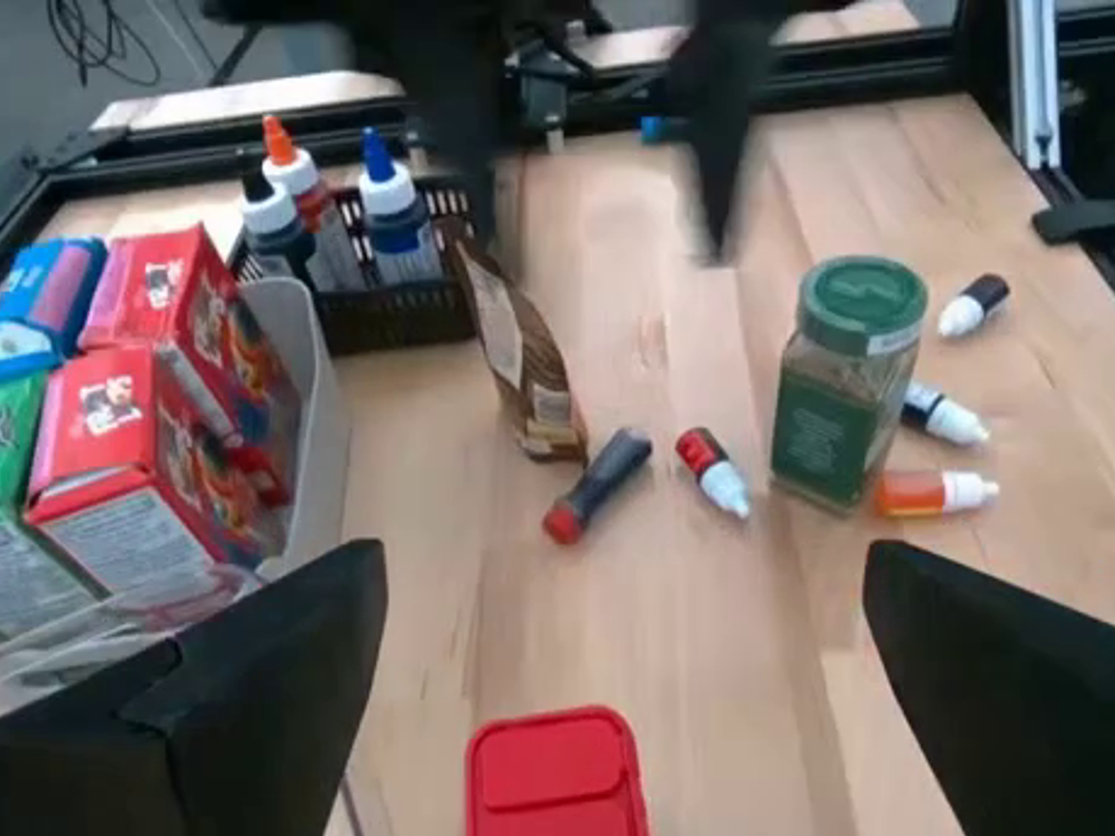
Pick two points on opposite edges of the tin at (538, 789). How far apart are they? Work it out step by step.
True span ≈ 4.8 cm
Opposite edges: (467, 789), (642, 789)
Span in the image = 642 − 467 = 175 px
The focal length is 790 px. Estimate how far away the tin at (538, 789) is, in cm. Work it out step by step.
Distance from the camera = focal length × true span / span in the image = 790 × 4.8 / 175 = 21.7 cm
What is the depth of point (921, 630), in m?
0.093
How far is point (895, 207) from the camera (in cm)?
49.8
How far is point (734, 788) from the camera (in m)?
0.283
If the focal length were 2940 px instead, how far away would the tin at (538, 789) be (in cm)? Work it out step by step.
Distance from the camera = focal length × true span / span in the image = 2940 × 4.8 / 175 = 80.6 cm
